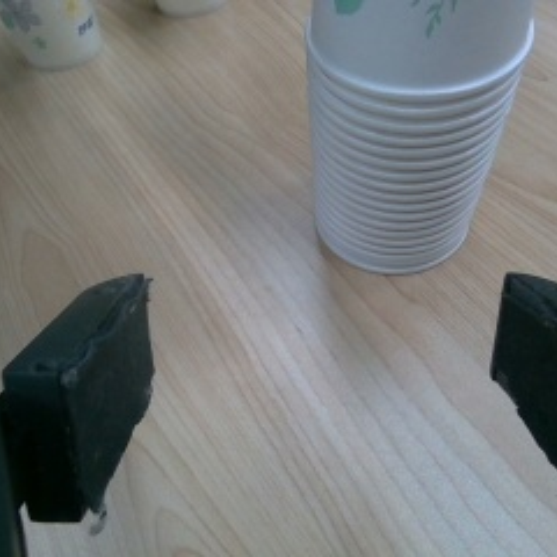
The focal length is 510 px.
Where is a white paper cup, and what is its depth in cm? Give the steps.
Location: (52, 26)
Edge pixels: (10, 34), (98, 34)
Size in the image = 98 - 10 = 88 px
True size ≈ 5.3 cm
Distance = focal length · true size / size in the image = 510 · 5.3 / 88 = 30.7 cm
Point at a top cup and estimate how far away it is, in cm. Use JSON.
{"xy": [435, 45], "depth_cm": 13.6}
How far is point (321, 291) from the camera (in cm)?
22.3
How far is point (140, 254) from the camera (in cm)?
24.3
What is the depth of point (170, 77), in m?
0.317
